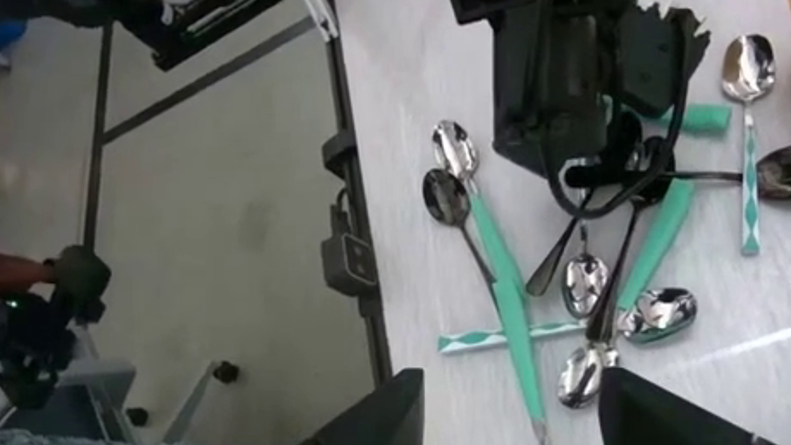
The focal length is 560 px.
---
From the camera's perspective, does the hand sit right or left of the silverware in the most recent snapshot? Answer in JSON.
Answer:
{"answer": "left"}
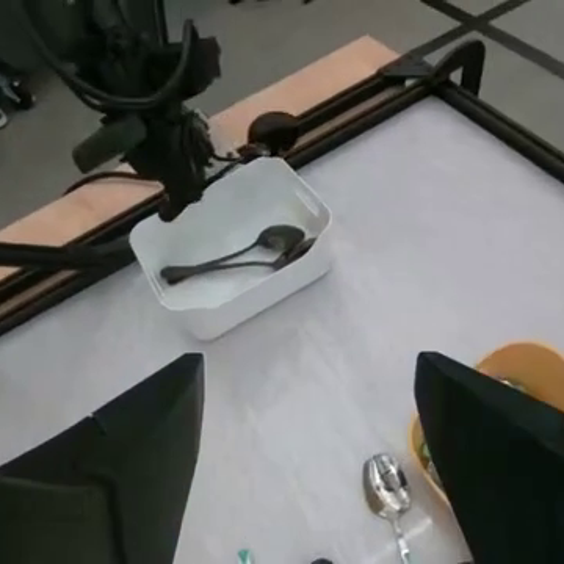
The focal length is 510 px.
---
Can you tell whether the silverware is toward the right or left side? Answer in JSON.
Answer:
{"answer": "right"}
